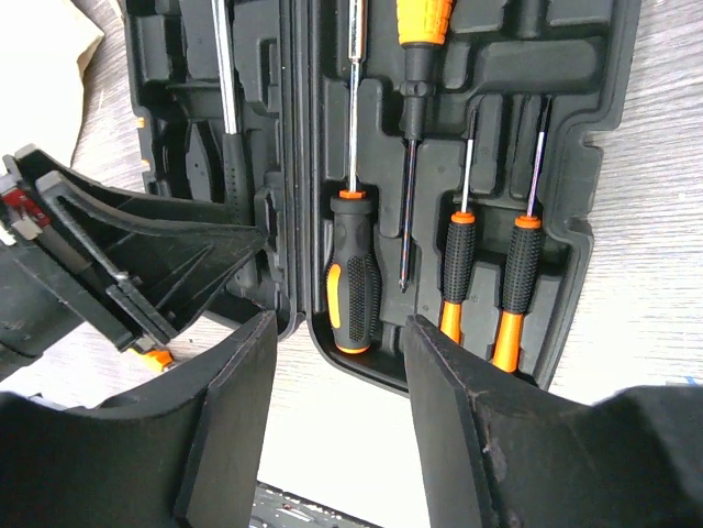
The remaining forward travel before the fingers are even with the small orange-tipped screwdriver at (525,244) is 4.8cm.
From the lens, the black plastic tool case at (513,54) is about 18.9cm away.
Relative to the gripper, the small orange-tipped screwdriver at (525,244) is on the right.
The arm's lateral step to align the jaws with the black plastic tool case is 7.6cm to the right.
